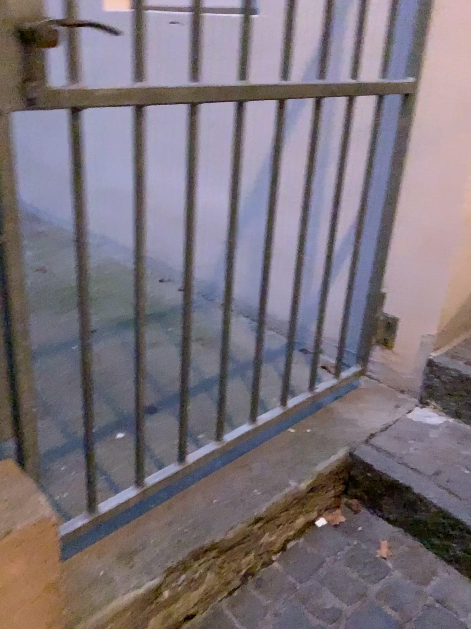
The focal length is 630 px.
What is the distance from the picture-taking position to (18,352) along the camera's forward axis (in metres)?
1.06

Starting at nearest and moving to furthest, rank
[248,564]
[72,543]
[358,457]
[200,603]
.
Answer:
[72,543] → [200,603] → [248,564] → [358,457]

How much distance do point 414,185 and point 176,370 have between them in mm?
845

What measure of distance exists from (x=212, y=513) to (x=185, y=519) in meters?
0.07

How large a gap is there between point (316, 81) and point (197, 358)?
0.83 meters

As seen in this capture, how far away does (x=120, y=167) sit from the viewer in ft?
8.88

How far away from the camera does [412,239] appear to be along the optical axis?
1.85 metres

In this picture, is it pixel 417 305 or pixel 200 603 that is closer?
pixel 200 603

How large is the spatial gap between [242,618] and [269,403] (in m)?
0.65

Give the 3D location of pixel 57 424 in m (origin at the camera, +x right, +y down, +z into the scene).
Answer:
(-0.47, 0.29, 1.67)

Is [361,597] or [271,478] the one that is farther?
[271,478]

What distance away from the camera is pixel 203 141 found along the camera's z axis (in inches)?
80.4

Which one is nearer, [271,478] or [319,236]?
[271,478]

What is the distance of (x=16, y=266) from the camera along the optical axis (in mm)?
974

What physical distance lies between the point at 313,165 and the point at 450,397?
0.80 meters

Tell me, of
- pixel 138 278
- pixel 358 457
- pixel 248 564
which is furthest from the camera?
pixel 358 457

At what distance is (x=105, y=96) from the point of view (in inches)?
39.6

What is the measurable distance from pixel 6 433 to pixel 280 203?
3.82ft

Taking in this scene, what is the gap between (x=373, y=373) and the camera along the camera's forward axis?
202 cm

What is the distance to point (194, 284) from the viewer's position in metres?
1.91

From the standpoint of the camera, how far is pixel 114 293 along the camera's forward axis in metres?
2.38

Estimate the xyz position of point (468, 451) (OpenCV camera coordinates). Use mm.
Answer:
(630, 369, 1720)

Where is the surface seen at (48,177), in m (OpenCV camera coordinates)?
(-0.86, -0.63, 2.90)
